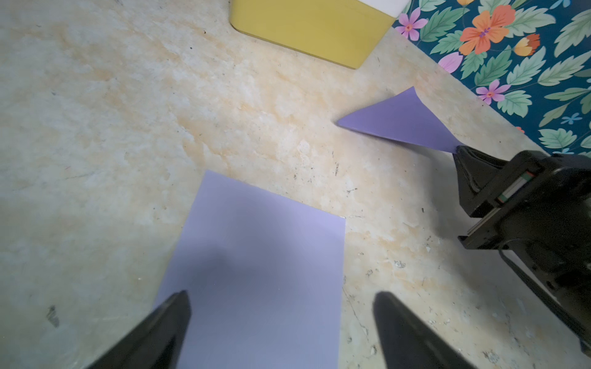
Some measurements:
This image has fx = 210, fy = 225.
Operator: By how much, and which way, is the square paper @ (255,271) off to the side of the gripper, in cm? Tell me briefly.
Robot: Around 2.4 centimeters to the left.
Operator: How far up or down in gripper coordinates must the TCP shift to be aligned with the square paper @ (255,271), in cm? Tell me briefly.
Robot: Go 4.6 centimeters down.
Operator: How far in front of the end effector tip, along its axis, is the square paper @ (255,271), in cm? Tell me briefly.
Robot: Still 5.8 centimeters.
